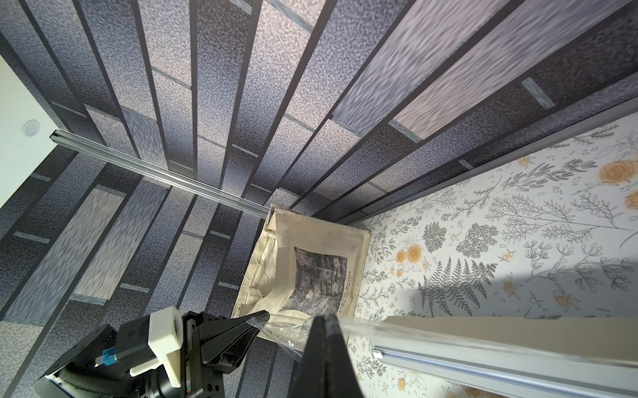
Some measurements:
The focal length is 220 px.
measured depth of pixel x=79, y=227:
651 mm
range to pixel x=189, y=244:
774 mm
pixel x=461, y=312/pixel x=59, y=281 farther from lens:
pixel x=59, y=281
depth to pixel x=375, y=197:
674 mm
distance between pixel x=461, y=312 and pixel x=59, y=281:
971 mm
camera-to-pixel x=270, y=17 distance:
319 mm
